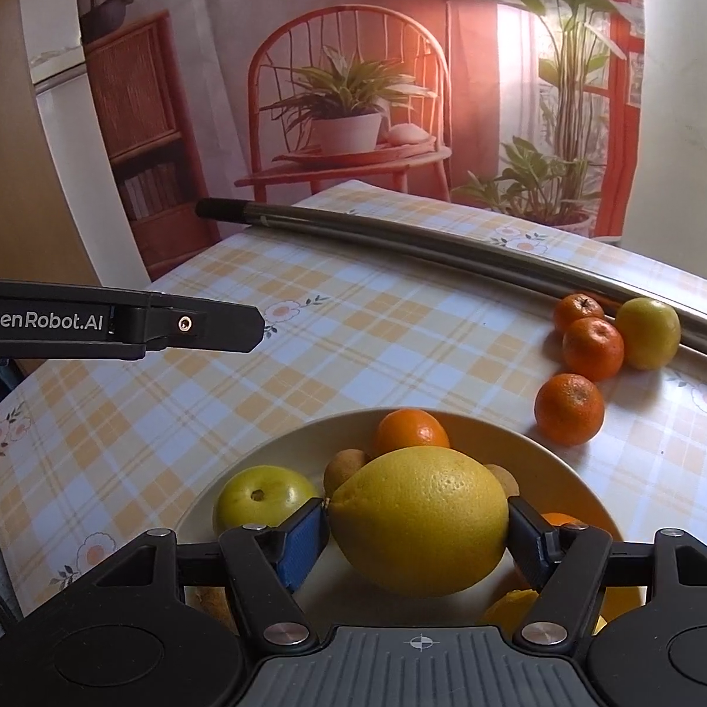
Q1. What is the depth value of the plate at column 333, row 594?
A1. roughly 173 mm

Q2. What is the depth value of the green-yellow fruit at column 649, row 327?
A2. roughly 238 mm

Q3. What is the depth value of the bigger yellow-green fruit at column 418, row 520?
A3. roughly 117 mm

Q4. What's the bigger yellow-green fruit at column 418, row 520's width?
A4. roughly 50 mm

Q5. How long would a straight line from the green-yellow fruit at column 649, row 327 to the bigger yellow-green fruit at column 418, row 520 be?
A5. roughly 202 mm

